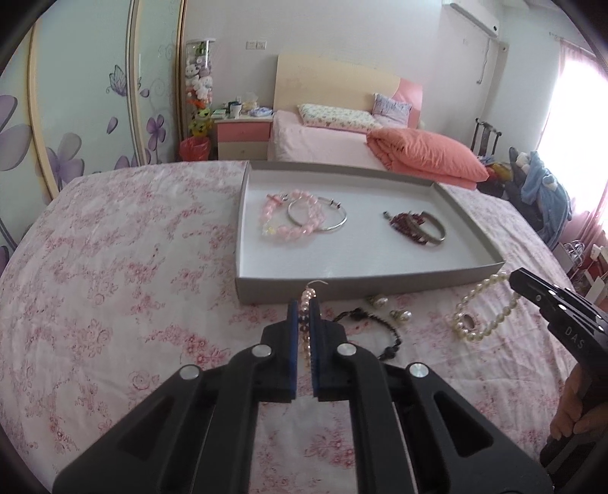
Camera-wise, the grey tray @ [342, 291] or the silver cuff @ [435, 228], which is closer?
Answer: The grey tray
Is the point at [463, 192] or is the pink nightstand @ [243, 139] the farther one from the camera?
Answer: The pink nightstand @ [243, 139]
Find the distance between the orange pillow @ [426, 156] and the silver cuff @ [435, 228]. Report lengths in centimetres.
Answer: 96.6 cm
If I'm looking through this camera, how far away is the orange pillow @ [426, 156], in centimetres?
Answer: 102.9 cm
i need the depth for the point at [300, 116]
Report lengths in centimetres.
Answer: 165.0 cm
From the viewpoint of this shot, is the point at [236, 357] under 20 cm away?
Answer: Yes
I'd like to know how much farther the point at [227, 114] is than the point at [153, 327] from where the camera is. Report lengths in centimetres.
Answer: 144.0 cm
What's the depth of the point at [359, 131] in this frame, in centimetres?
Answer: 160.4 cm
